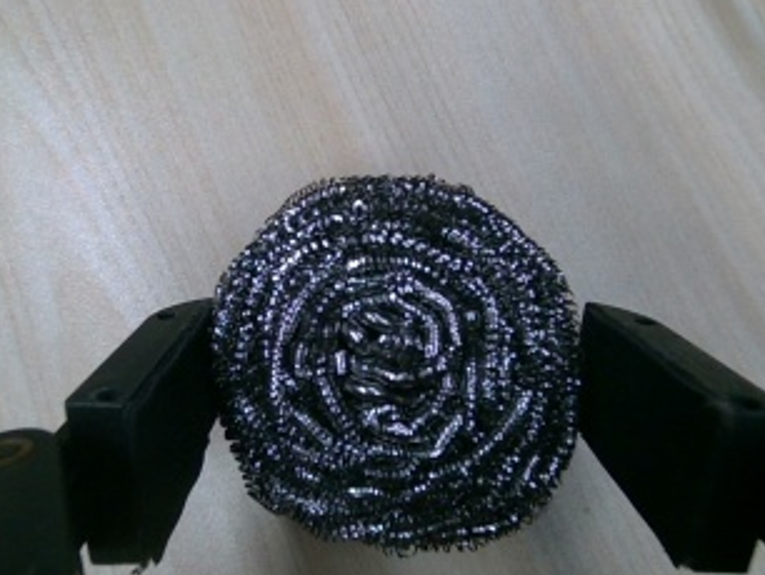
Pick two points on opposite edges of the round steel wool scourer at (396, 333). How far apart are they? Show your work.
Actual size ≈ 5.6 cm
Edges: (396, 178), (396, 551)
Size in the image = 551 − 178 = 373 px
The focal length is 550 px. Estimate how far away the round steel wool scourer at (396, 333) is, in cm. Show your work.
Depth = focal length × actual size / size in the image = 550 × 5.6 / 373 = 8.3 cm
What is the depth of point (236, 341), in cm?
7.9
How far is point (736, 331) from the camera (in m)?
0.115
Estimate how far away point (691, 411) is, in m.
0.065
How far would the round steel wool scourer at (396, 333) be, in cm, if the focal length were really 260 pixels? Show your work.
Depth = focal length × actual size / size in the image = 260 × 5.6 / 373 = 3.9 cm
